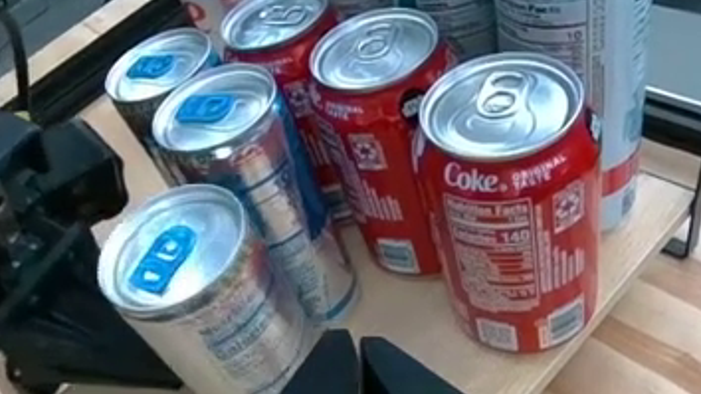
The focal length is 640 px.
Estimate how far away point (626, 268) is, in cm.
30.2
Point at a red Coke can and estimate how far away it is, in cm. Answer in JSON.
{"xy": [383, 58], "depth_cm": 25.6}
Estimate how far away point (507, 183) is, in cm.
20.9
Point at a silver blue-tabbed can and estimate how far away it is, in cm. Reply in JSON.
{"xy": [224, 129], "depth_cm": 22.0}
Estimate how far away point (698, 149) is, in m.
0.381
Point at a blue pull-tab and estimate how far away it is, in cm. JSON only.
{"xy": [167, 256], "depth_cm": 20.3}
